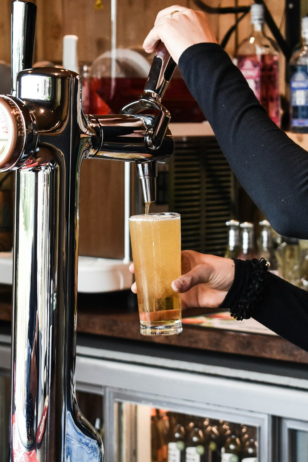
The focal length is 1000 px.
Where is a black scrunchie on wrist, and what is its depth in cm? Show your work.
Pixel: (246, 287)
Endpoints: (234, 318), (257, 259)
Span in pixels = √((257 - 234)² + (318 - 259)²) = 63 px
True span ≈ 9.3 cm
Distance = focal length · true span / span in pixels = 1000 · 9.3 / 63 = 147.6 cm
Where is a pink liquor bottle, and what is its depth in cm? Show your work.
Pixel: (261, 65)
Endpoints: (251, 5), (278, 126)
Span in pixels = √((278 - 251)² + (126 - 5)²) = 124 px
True span ≈ 29.7 cm
Distance = focal length · true span / span in pixels = 1000 · 29.7 / 124 = 239.5 cm
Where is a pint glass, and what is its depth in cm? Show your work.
Pixel: (157, 270)
Endpoints: (154, 213), (160, 334)
Span in pixels = √((160 - 154)² + (334 - 213)²) = 121 px
True span ≈ 14.9 cm
Distance = focal length · true span / span in pixels = 1000 · 14.9 / 121 = 123.1 cm
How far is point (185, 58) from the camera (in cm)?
117.8
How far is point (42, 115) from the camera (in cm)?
89.7
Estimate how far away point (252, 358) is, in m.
2.025
